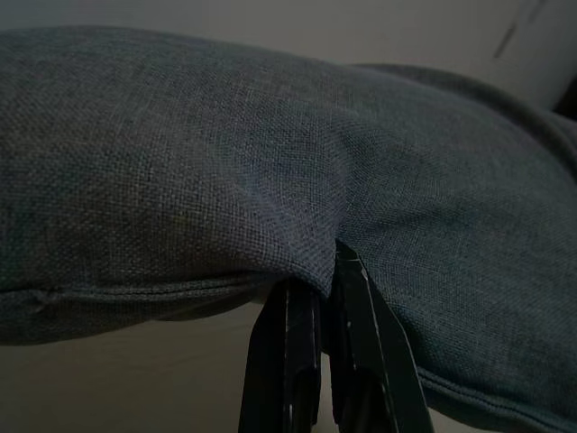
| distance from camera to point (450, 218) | 11.7 cm |
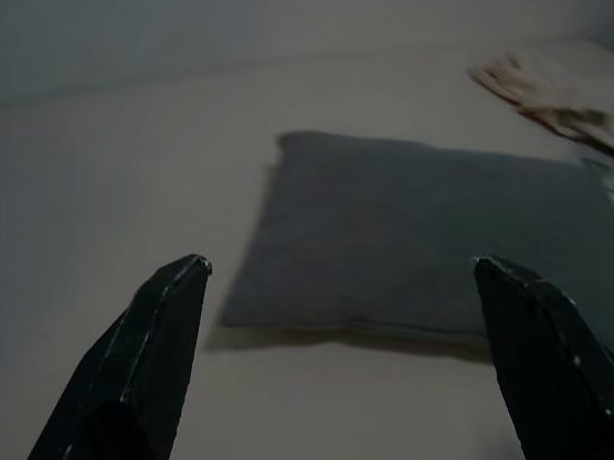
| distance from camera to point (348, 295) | 37.1 cm |
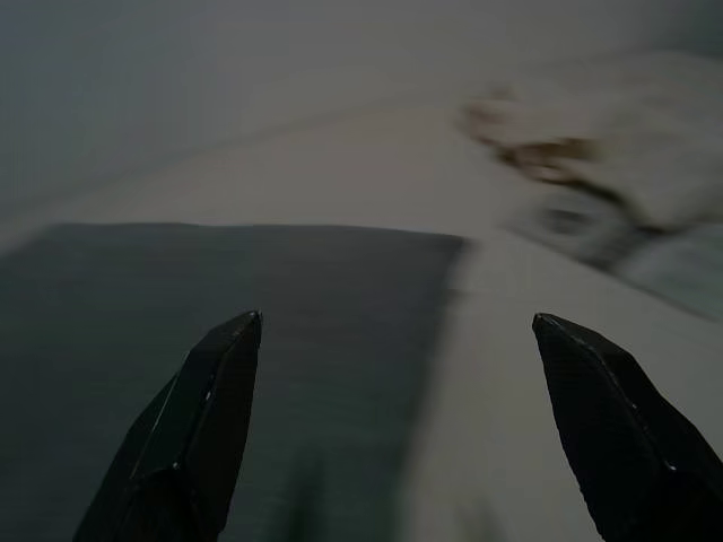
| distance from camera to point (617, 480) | 7.7 cm |
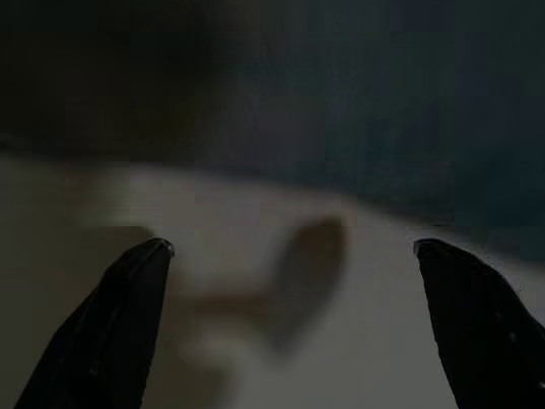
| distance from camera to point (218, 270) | 12.9 cm |
